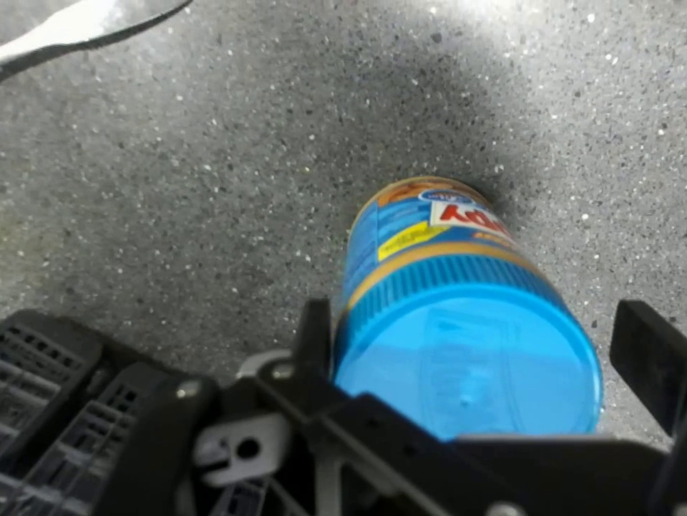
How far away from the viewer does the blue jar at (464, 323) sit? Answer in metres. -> approximately 0.130 metres
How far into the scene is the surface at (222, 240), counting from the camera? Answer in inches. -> approximately 10.1 inches
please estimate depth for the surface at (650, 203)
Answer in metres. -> approximately 0.241 metres
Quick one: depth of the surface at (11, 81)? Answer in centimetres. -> approximately 23.7 centimetres
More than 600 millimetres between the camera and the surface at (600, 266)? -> no
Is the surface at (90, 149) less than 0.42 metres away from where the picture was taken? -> yes
